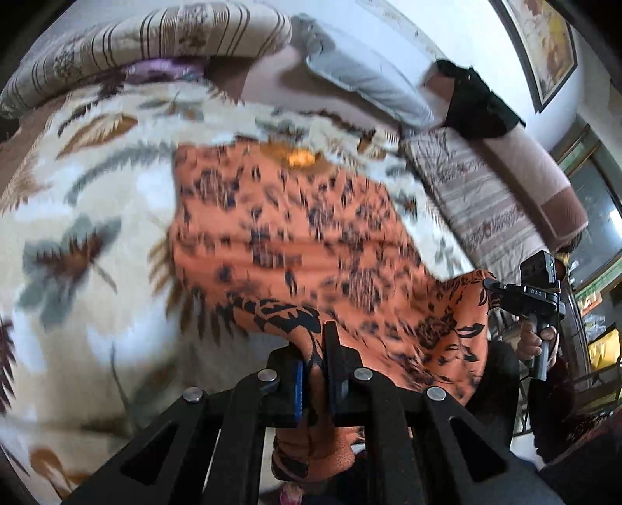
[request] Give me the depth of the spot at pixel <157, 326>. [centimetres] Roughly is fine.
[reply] 19
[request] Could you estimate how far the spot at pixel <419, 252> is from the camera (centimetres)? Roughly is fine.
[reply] 50
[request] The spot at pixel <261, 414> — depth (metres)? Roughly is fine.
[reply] 0.06
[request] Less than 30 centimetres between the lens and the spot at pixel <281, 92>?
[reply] no
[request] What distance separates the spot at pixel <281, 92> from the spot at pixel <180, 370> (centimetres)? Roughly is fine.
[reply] 70
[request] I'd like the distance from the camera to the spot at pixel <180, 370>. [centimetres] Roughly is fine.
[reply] 18
